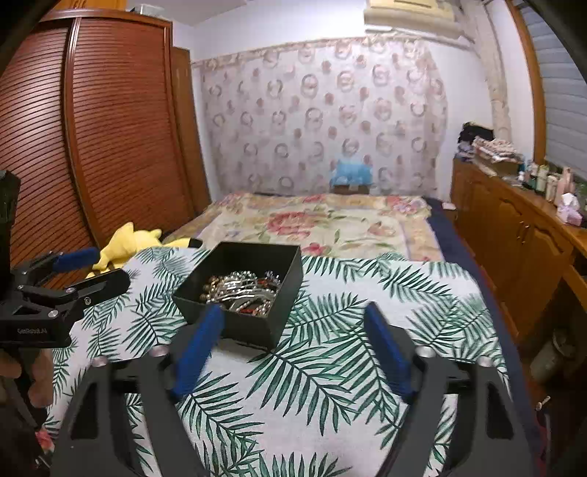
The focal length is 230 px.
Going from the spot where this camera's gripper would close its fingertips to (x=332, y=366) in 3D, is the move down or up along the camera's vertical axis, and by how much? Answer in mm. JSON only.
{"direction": "down", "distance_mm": 85}

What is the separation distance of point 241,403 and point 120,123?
4.012ft

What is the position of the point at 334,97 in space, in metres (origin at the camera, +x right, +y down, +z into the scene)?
(0.369, -1.311, 1.639)

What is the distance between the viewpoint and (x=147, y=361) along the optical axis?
62 millimetres

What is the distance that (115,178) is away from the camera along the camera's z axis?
790 mm

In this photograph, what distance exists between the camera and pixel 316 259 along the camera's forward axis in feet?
1.202

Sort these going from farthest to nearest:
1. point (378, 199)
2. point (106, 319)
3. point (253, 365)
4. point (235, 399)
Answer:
point (378, 199) → point (106, 319) → point (253, 365) → point (235, 399)

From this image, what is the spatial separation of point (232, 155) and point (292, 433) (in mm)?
2359

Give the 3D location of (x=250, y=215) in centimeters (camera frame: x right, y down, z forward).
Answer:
(-25.1, -19.5, 133.4)

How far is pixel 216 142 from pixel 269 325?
2.351 meters

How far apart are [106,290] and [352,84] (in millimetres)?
2120

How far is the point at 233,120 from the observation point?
192.8 centimetres

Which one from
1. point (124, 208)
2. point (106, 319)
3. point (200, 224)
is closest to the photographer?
point (106, 319)

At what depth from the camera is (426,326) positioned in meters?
0.223

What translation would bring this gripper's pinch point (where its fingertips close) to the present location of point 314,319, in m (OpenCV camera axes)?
(0.026, 0.050, 0.135)

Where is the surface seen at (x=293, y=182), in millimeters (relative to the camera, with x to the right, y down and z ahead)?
(11, -636, 2147)

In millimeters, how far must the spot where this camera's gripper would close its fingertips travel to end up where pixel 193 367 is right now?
71

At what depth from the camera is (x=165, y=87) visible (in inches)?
37.17

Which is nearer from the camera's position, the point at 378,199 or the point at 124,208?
the point at 124,208

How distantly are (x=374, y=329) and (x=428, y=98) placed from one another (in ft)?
7.119

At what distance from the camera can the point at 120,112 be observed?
708 millimetres

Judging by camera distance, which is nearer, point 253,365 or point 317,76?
point 253,365

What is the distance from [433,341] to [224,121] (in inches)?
93.68

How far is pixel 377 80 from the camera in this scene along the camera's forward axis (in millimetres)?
1444

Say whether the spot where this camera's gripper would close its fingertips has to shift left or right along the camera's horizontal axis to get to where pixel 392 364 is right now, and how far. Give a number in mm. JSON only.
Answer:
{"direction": "right", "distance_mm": 37}

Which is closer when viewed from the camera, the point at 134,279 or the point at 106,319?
the point at 106,319

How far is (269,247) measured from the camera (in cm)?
31.4
